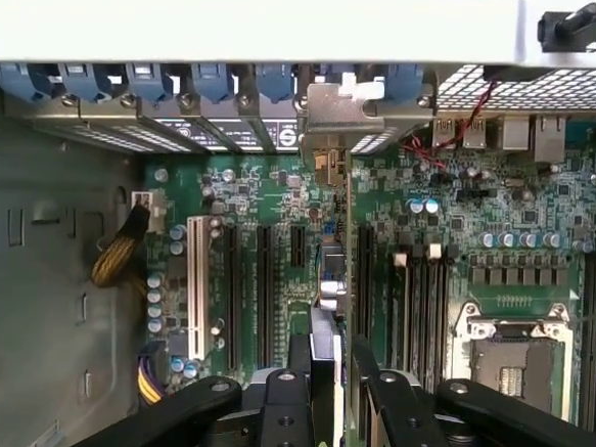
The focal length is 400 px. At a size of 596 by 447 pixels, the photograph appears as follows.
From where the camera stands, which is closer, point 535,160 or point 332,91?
point 332,91

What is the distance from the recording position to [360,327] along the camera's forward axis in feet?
0.82

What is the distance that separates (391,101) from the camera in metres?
0.13

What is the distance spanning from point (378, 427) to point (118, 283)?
18.1 centimetres

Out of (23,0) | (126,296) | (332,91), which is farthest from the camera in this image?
(126,296)

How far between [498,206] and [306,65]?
0.17 metres

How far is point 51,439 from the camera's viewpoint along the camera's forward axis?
16.8 cm

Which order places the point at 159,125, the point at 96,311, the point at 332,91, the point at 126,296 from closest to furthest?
the point at 332,91 < the point at 159,125 < the point at 96,311 < the point at 126,296

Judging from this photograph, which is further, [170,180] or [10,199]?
[170,180]

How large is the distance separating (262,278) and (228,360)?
5.5cm

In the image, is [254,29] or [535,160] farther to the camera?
[535,160]

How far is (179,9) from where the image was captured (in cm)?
9.4

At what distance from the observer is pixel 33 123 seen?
5.69 inches

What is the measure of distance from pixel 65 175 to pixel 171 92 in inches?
3.11

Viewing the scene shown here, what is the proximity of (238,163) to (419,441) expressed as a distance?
0.652 ft

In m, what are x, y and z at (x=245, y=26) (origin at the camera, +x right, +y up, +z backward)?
(-0.012, 0.047, -0.095)

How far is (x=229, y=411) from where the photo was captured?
0.322ft

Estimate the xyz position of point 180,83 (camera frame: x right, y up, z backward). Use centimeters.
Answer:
(-3.9, 4.7, -13.5)

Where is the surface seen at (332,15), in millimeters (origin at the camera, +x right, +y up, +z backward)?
(8, 49, -95)

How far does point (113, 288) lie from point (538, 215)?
0.26 meters

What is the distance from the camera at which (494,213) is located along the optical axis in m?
0.25

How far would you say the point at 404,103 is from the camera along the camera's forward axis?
0.447 feet

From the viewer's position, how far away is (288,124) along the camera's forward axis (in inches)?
6.30
